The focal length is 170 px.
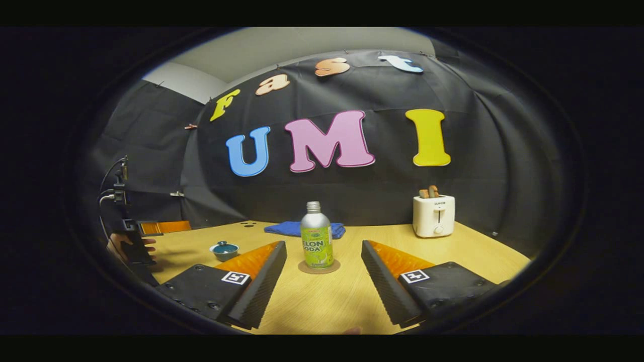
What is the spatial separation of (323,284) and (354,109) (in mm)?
700

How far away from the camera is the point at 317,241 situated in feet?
1.083

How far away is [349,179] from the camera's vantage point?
2.128ft

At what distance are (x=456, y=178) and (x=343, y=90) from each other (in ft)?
2.185

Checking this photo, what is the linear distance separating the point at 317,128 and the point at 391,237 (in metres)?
0.577

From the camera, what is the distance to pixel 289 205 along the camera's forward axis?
0.742 m

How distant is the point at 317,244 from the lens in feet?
1.084

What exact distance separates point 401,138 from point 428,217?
36.3 cm

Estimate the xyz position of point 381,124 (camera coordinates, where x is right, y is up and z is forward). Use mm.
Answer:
(241, 283, 579)

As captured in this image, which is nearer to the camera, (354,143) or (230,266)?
(230,266)

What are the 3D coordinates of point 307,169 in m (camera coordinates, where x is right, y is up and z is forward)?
(-0.067, 0.080, 0.693)

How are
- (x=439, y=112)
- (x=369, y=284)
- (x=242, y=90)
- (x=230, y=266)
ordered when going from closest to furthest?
(x=230, y=266)
(x=369, y=284)
(x=439, y=112)
(x=242, y=90)

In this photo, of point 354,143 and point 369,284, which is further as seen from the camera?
point 354,143

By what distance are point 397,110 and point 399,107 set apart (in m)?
0.020

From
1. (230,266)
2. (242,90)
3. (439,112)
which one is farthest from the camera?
(242,90)

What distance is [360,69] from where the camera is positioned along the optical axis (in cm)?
56.1

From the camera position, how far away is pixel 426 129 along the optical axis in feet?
1.707

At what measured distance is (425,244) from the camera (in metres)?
0.384

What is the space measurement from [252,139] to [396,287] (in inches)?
33.60

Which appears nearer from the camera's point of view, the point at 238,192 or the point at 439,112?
the point at 439,112

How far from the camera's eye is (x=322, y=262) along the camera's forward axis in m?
0.330

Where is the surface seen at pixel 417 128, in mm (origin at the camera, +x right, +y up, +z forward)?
(390, 265, 532)

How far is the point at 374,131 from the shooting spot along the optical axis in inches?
23.30
